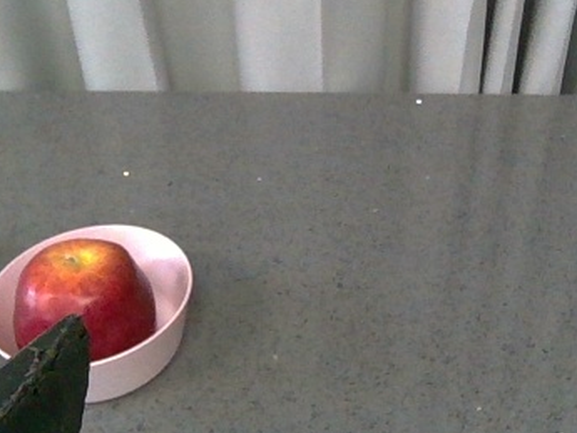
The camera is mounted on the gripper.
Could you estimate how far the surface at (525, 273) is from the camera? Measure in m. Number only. 0.463
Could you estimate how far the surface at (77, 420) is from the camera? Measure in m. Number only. 0.099
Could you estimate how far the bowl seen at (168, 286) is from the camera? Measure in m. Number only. 0.435
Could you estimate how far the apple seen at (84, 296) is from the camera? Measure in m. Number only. 0.360
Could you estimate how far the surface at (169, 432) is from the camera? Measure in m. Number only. 0.365
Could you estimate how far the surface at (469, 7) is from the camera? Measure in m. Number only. 0.622
